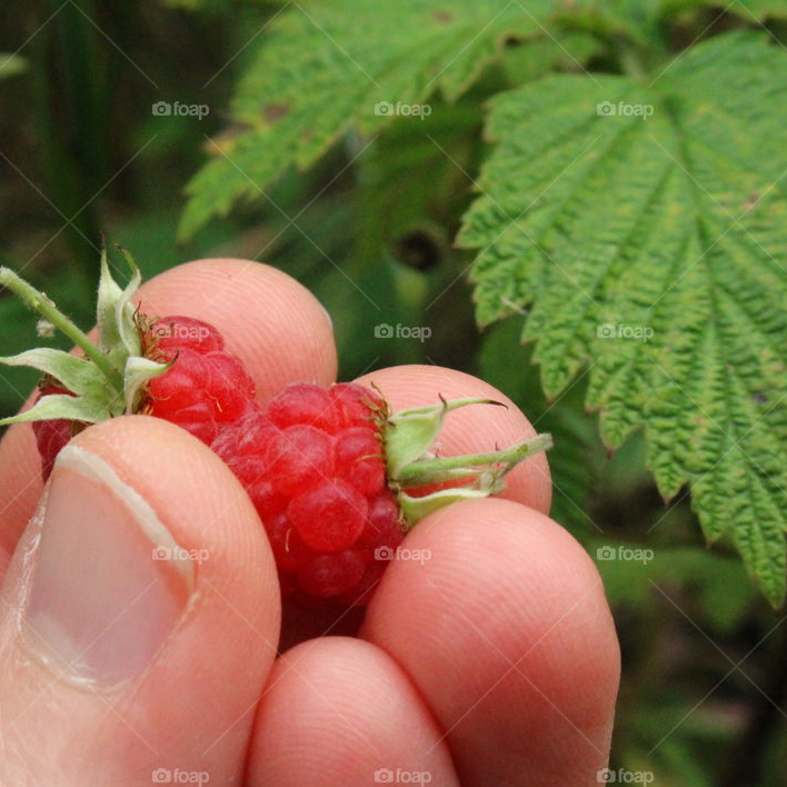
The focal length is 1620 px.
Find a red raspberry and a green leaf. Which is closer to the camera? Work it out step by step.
Red raspberry: pixel (348, 484), depth ≈ 11.9 cm
Green leaf: pixel (690, 267), depth ≈ 14.7 cm
Depths: 11.9 < 14.7
Answer: red raspberry
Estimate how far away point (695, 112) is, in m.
0.159
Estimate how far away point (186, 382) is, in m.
0.122
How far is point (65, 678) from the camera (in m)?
0.115
